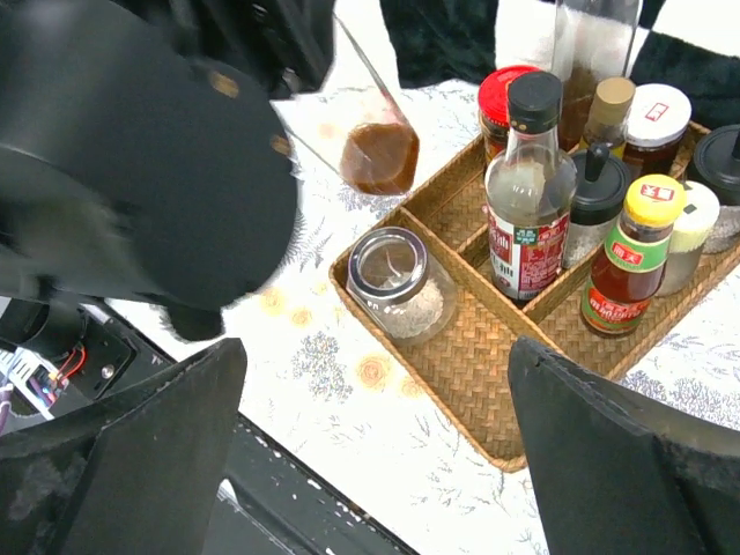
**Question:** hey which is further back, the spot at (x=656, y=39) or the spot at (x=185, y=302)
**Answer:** spot at (x=656, y=39)

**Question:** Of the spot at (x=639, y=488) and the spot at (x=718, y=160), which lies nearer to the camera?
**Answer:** spot at (x=639, y=488)

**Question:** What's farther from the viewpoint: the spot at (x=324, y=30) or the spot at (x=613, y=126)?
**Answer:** spot at (x=613, y=126)

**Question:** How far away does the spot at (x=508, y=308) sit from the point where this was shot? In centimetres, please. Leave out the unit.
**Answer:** 43.3

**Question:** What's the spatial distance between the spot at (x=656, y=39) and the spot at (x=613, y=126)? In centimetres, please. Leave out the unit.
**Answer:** 10.8

